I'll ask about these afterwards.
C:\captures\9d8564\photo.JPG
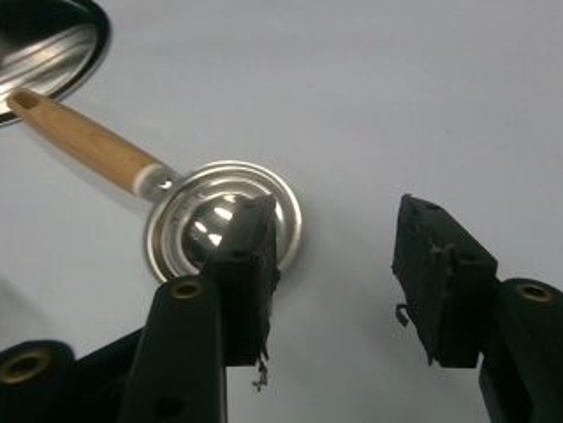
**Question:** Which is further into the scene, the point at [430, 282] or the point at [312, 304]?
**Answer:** The point at [312, 304]

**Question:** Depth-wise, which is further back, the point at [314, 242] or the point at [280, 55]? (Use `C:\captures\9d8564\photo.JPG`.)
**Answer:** The point at [280, 55]

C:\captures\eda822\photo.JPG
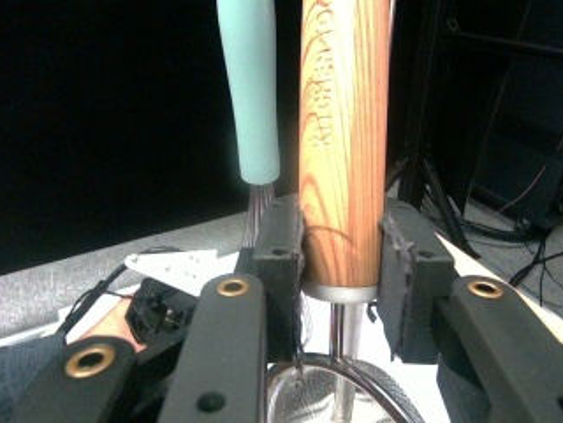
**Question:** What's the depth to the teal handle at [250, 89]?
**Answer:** About 17.9 centimetres

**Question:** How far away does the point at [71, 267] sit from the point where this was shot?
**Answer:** About 147.9 centimetres

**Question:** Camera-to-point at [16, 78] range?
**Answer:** About 97.3 centimetres

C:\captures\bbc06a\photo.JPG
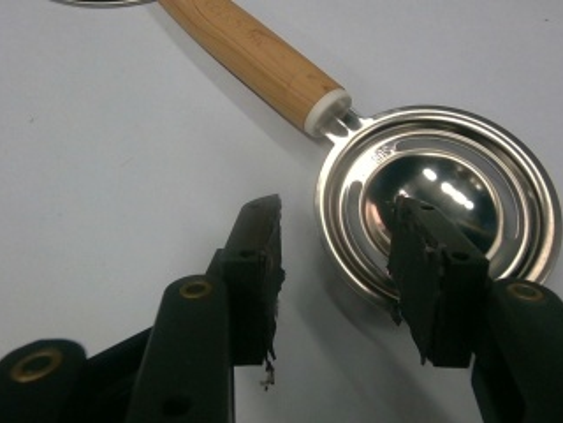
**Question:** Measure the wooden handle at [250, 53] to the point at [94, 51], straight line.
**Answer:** About 8.2 centimetres

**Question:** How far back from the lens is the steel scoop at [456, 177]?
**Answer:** About 12.1 centimetres

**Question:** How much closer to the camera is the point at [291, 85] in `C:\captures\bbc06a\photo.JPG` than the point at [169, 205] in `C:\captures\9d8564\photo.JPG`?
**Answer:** 5.8 centimetres

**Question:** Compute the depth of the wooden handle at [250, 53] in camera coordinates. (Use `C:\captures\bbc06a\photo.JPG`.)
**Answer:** About 13.9 centimetres

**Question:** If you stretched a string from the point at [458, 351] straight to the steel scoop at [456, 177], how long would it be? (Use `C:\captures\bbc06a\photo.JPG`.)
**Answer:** About 6.6 centimetres

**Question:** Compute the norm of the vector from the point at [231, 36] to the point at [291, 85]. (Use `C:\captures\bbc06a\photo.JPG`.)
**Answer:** About 3.4 centimetres

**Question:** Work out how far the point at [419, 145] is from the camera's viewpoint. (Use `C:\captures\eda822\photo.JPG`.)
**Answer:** About 141.6 centimetres

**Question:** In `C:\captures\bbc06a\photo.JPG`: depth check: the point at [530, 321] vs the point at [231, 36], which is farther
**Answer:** The point at [231, 36]

